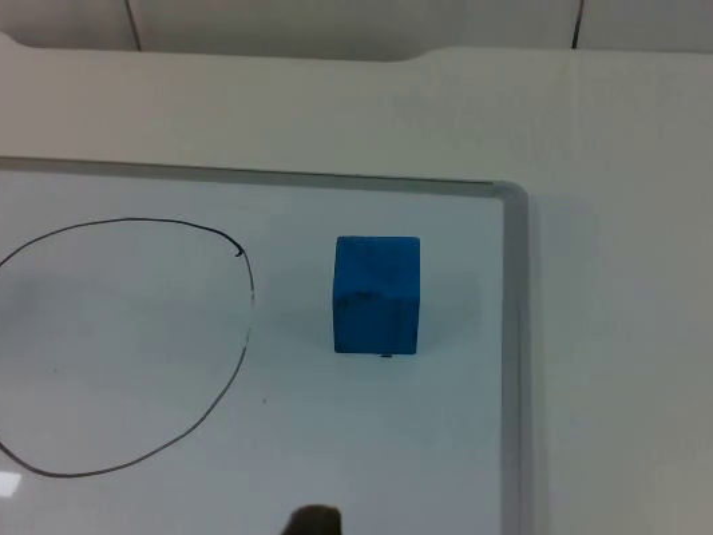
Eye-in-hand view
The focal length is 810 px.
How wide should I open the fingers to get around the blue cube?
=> about 4.8 cm
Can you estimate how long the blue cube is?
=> about 6.9 cm
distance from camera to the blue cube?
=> about 45.3 cm
